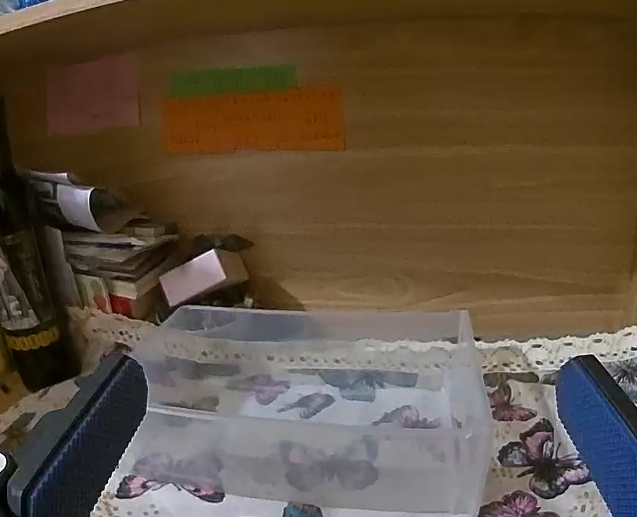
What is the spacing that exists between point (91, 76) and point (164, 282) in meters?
0.267

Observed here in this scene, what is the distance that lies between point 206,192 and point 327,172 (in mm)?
140

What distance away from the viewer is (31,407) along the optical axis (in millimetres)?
386

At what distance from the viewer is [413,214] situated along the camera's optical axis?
490 mm

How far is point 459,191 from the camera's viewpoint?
1.549ft

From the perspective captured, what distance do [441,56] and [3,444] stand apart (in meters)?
0.537

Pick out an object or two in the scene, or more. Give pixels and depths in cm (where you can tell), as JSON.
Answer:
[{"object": "clear plastic box", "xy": [316, 412]}, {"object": "dark wine bottle", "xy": [16, 269], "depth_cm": 39.0}]

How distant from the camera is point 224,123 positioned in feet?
1.638

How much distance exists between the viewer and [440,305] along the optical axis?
51.3cm

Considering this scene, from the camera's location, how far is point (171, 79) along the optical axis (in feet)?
1.624

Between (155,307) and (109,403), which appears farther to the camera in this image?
(155,307)

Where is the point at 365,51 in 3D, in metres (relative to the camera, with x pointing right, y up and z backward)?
(0.044, 0.202, -0.446)

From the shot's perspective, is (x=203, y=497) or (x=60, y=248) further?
(x=60, y=248)

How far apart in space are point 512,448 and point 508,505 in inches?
2.26

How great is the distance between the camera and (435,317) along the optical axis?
0.397m

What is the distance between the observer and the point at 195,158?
1.704 feet

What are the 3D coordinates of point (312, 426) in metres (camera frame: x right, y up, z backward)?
(-0.004, -0.095, -0.264)

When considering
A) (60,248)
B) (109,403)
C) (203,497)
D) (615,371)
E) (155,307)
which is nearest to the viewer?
(109,403)
